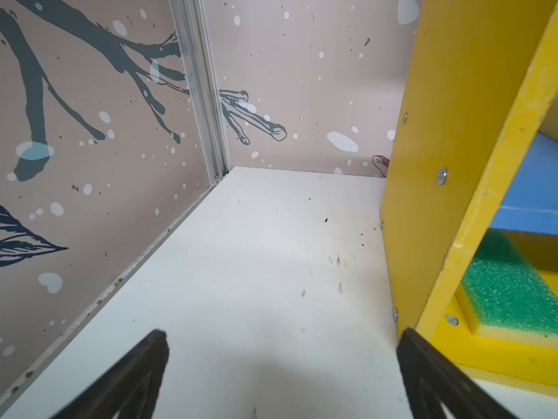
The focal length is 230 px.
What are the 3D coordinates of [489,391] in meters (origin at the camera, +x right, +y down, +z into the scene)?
(0.152, 0.122, 0.171)

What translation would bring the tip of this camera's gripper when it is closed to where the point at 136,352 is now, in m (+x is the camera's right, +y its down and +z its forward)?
(-0.047, -0.004, -0.015)

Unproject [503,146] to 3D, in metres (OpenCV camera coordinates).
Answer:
(0.091, -0.024, 0.094)

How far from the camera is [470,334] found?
0.19m

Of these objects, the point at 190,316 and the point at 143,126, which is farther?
the point at 143,126

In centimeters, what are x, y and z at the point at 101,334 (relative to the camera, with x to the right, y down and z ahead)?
(-16.9, 11.1, 22.8)

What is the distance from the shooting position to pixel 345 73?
0.40m

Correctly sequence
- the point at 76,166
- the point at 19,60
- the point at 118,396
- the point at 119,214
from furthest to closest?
the point at 119,214 > the point at 76,166 > the point at 19,60 > the point at 118,396

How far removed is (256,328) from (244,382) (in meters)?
0.04

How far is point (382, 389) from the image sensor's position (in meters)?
0.18

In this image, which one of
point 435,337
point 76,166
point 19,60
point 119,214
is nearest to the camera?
point 435,337

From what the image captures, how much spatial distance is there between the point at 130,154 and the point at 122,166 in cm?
2.0

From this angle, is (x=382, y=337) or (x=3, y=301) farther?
(x=3, y=301)

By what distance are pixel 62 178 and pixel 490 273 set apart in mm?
448

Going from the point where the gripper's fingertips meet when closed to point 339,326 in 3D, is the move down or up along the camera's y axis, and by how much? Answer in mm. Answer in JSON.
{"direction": "down", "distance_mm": 51}

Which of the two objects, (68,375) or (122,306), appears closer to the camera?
(68,375)

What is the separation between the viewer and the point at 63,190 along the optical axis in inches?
10.55

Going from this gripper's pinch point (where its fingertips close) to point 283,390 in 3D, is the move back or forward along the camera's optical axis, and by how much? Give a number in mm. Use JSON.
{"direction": "forward", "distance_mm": 87}

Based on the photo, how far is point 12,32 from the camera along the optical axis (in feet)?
0.70

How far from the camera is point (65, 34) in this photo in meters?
0.25

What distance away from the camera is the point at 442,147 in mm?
146

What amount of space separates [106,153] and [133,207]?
0.270 feet

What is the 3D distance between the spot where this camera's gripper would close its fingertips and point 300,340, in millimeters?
132

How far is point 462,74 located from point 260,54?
0.38m

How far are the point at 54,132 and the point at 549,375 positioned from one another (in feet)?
1.58

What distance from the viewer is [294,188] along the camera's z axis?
42.2cm

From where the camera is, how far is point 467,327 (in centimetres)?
19.8
